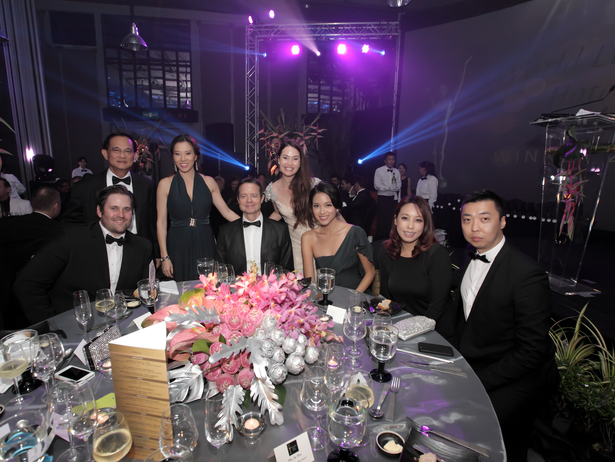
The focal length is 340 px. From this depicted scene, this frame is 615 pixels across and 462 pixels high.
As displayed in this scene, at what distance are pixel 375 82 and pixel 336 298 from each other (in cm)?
946

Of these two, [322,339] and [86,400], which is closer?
[86,400]

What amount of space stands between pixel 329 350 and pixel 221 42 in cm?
1167

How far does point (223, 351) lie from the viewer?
1070 millimetres

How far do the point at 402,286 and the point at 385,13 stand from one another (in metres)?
9.72

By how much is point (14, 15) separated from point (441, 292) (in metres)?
10.1

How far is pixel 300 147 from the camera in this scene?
338cm

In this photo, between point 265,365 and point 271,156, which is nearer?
point 265,365

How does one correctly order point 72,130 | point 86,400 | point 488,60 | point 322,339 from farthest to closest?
point 72,130
point 488,60
point 322,339
point 86,400

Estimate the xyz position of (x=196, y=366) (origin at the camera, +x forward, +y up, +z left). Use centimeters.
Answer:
(115, -46, 38)

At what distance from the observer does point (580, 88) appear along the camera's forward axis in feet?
21.0

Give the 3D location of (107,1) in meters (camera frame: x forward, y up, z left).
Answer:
(9.71, 6.69, 5.84)

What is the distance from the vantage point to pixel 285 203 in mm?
3538

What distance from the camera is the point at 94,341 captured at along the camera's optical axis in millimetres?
1364

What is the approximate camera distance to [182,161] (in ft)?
10.2

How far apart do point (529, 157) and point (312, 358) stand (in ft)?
25.2

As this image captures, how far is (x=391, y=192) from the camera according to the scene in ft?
25.5

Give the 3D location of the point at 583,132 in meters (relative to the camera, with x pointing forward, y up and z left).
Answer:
(3.41, 0.97, -2.71)

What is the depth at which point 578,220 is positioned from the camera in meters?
3.55

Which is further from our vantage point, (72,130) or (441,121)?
(72,130)

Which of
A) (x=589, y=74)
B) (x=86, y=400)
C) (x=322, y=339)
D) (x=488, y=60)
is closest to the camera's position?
(x=86, y=400)

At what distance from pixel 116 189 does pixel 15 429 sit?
170cm

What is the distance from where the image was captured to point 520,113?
7.30 meters
